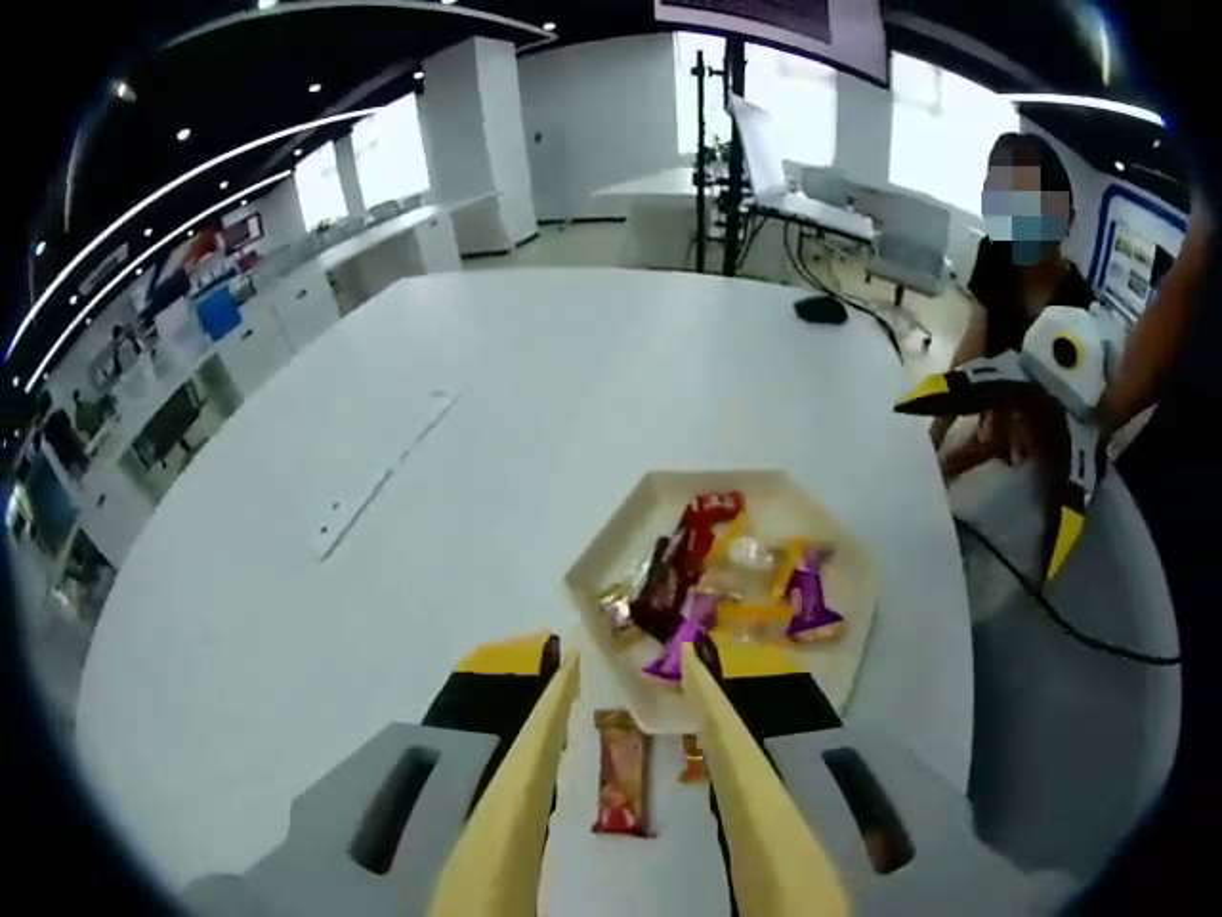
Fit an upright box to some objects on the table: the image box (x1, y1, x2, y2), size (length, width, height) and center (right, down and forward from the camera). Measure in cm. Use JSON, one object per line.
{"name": "red candy bar", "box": [670, 506, 714, 581], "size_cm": [4.2, 2.5, 3.7], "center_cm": [5.7, 6.6, 27.9]}

